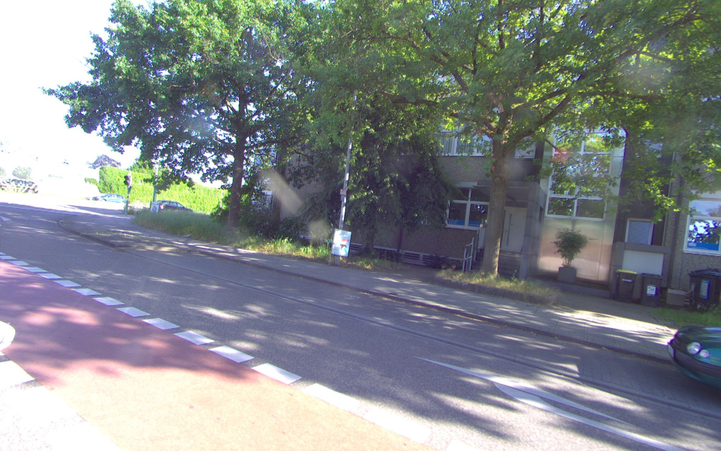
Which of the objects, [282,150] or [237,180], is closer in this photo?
[237,180]

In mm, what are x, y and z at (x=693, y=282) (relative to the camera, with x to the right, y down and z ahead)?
(13189, 1777, 14770)

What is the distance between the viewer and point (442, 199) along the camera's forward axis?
1563 cm

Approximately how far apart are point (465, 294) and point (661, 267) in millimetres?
7876

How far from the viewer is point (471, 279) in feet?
36.9

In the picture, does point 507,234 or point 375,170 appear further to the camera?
point 507,234

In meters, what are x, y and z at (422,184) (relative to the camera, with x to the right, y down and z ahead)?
(2.54, -2.07, 15.53)

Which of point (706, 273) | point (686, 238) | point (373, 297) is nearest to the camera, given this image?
point (373, 297)

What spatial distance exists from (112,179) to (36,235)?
2303 inches

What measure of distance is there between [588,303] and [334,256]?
8291 mm

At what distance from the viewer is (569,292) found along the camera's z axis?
13828 millimetres

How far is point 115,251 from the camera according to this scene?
37.8 ft

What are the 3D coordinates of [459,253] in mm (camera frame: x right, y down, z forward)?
(5158, 901, 19754)

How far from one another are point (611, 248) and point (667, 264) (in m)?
2.00

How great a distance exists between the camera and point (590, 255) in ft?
54.2

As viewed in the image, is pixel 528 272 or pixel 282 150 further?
pixel 282 150

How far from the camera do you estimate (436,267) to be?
18119 millimetres

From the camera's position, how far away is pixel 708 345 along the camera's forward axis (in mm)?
4740

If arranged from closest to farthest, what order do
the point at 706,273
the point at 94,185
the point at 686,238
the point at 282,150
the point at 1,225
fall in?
1. the point at 706,273
2. the point at 1,225
3. the point at 686,238
4. the point at 282,150
5. the point at 94,185

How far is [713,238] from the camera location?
17089 mm

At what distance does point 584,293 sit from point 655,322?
175 inches

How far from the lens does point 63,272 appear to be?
7.33 metres

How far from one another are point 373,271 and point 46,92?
13.3 metres
